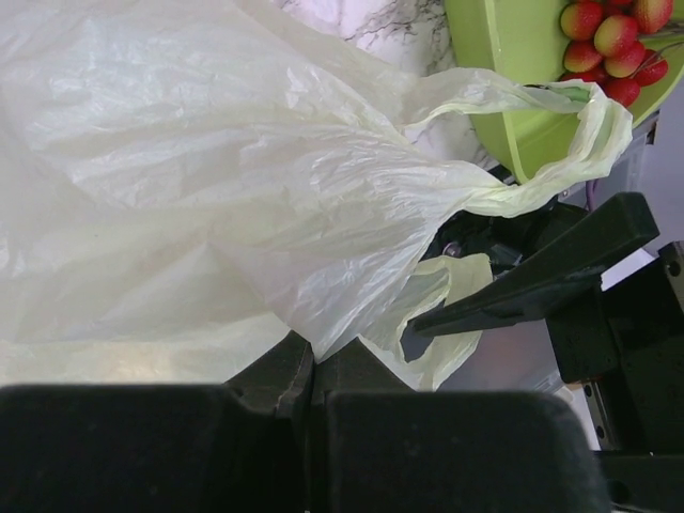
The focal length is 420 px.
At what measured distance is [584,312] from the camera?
205mm

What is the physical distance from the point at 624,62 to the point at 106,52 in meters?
0.488

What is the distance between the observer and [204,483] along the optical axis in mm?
35

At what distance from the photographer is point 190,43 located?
0.234 meters

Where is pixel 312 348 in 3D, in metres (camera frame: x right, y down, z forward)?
(-0.008, 0.021, 0.101)

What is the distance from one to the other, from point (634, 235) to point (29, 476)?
0.596ft

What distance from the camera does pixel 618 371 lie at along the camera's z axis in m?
0.185

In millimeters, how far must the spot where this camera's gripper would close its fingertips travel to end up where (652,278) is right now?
142

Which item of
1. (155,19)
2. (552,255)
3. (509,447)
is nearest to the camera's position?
(509,447)

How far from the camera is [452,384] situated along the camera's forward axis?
2.251 ft

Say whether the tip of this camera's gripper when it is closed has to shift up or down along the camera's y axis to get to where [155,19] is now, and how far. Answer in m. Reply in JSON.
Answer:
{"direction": "up", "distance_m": 0.157}

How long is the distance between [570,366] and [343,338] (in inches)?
6.51

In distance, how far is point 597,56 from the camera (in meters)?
0.445

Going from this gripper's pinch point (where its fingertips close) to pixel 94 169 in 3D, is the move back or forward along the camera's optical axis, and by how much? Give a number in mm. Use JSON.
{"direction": "forward", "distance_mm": 86}

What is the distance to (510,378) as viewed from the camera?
784 millimetres

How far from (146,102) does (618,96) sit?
0.485 meters

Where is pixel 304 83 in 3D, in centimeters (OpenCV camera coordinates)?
(-2.0, -8.9, 20.9)

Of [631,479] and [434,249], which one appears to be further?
[434,249]

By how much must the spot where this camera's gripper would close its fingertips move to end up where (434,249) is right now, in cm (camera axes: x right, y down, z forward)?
(11.7, -3.4, 36.9)

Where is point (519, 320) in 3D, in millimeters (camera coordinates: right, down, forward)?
(95, 32, 227)

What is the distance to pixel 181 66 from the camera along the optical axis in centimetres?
23.3

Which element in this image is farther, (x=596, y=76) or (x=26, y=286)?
(x=596, y=76)

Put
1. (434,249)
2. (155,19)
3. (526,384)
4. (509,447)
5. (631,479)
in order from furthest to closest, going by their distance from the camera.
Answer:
(526,384), (434,249), (155,19), (631,479), (509,447)

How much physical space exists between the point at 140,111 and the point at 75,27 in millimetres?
56

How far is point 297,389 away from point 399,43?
378 mm

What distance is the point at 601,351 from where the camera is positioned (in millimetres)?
193

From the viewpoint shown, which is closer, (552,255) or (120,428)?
(120,428)
